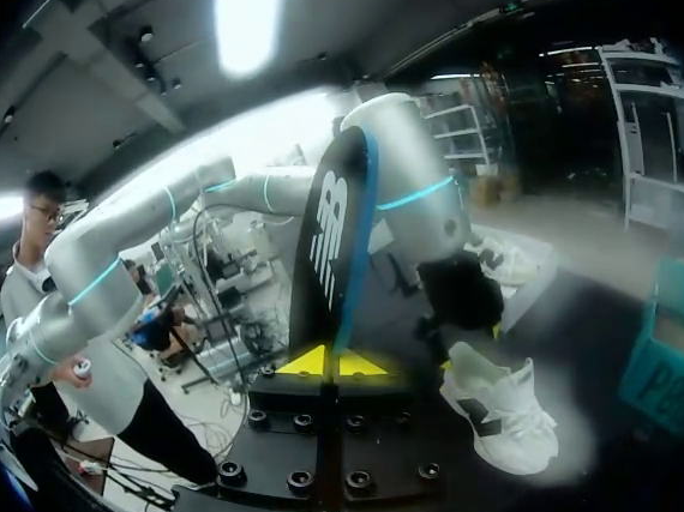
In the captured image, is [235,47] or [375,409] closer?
[375,409]

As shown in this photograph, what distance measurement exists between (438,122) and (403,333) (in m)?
4.303

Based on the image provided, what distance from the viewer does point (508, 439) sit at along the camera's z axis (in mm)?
235

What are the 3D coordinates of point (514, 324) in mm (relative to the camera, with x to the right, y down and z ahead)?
(411, 163, 487)

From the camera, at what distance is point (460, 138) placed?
3.672 metres

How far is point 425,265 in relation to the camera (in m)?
0.288

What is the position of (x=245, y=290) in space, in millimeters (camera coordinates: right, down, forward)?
(-1298, 470, 3222)

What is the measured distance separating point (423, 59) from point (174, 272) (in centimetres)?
512.6

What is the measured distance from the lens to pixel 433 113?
11.264 feet

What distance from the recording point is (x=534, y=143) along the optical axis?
2.877 meters

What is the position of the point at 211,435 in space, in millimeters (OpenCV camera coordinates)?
(-885, 1244, 1246)

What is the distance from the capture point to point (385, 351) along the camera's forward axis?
599mm

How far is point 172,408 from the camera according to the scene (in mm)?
1553

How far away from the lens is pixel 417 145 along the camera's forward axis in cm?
23.1

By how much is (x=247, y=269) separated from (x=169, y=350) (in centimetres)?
183.1

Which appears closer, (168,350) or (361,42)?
(168,350)

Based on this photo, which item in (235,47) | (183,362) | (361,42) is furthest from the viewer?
(361,42)

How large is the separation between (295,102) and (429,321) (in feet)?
16.444

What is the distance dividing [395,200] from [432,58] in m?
5.075

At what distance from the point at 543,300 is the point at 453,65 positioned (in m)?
4.709

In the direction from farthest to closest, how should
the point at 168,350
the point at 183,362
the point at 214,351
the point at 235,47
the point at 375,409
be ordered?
the point at 183,362, the point at 168,350, the point at 214,351, the point at 235,47, the point at 375,409

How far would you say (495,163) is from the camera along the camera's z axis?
9.084ft
